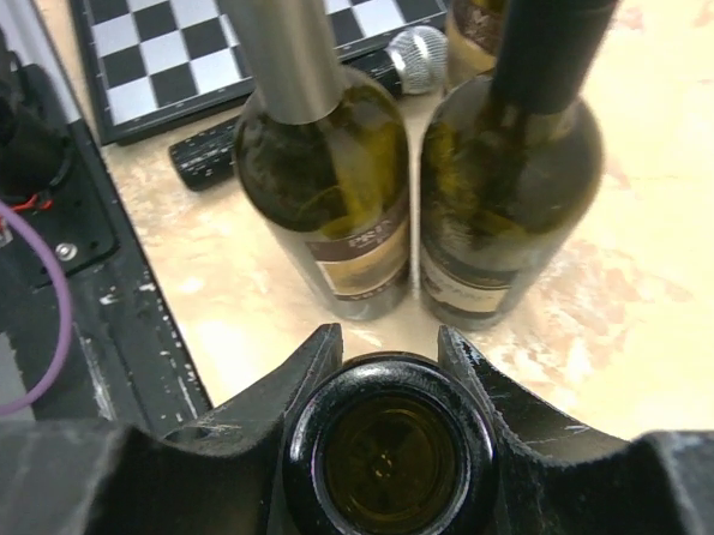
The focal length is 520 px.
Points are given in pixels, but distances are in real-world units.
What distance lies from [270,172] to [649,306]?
0.301m

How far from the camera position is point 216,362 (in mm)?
383

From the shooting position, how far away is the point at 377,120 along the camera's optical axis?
0.641 ft

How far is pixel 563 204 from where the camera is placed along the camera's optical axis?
0.606 feet

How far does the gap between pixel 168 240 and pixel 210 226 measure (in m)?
0.034

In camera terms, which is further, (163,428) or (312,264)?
(163,428)

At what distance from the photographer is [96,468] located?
0.107 feet

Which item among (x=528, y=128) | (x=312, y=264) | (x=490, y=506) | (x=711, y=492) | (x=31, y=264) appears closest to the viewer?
(x=711, y=492)

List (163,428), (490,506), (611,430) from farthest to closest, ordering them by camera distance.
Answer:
(163,428) > (611,430) > (490,506)

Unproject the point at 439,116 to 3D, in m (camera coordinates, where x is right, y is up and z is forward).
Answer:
(0.033, 0.059, 0.203)

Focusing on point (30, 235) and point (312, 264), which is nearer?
point (312, 264)

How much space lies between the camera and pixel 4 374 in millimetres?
387

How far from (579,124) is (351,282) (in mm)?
141

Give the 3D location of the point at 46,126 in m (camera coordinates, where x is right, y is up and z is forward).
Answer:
(-0.235, 0.107, 0.411)

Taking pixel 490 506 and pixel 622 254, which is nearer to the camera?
pixel 490 506

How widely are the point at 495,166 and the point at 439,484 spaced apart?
12.7cm

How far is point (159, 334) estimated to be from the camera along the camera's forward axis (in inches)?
15.37

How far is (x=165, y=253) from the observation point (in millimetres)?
413

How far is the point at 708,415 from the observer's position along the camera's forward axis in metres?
0.335

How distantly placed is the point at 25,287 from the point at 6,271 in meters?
0.022

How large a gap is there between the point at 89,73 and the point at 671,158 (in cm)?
48.1

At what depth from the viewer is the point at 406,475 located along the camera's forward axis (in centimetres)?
7.8

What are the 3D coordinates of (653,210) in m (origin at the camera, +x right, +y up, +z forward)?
(0.227, 0.044, 0.383)
